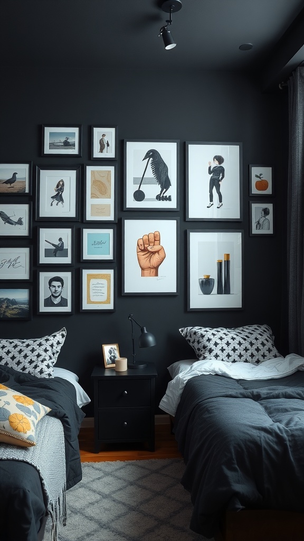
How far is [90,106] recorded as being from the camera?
11.9 ft

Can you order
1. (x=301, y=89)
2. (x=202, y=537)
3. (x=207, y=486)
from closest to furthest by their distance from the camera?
(x=207, y=486)
(x=202, y=537)
(x=301, y=89)

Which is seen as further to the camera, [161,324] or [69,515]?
[161,324]

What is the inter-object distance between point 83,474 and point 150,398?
0.69 metres

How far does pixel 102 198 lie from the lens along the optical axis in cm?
360

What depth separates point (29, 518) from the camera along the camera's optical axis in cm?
151

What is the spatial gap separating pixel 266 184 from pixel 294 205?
498 millimetres

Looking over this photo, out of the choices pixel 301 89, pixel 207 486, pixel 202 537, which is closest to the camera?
pixel 207 486

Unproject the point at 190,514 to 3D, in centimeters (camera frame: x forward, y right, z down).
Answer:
(226, 20, 126)

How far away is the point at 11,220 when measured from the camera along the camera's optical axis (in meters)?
3.54

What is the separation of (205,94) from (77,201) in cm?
141

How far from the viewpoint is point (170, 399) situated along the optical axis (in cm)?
291

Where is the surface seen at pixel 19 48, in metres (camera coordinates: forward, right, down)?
(3.32, -1.01, -1.68)

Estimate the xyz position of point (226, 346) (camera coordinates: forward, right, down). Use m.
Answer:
(3.23, 0.55, 0.56)

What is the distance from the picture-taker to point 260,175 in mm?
3705

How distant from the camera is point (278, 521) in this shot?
1.75 m

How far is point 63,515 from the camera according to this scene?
2.12 m

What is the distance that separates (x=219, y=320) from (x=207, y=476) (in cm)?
195

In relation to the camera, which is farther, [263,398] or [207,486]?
[263,398]

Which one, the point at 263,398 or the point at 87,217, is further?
the point at 87,217

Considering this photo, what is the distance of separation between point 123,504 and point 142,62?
317 centimetres

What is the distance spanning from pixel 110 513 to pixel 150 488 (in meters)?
0.33

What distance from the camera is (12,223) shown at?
3.54 metres
